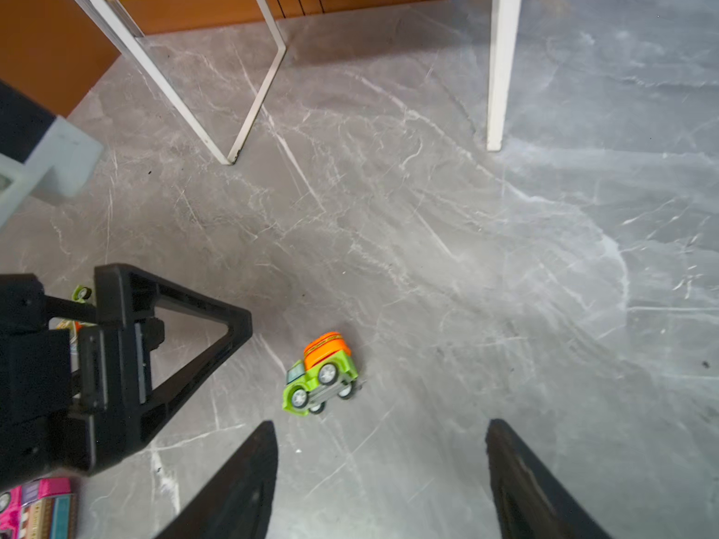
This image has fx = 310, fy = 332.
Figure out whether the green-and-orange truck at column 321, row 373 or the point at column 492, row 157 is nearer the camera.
green-and-orange truck at column 321, row 373
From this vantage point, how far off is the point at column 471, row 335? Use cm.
21.3
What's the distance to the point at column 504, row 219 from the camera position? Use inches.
9.5
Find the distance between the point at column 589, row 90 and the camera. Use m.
0.270
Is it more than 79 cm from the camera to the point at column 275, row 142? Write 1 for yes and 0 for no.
0
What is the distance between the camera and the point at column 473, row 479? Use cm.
18.1
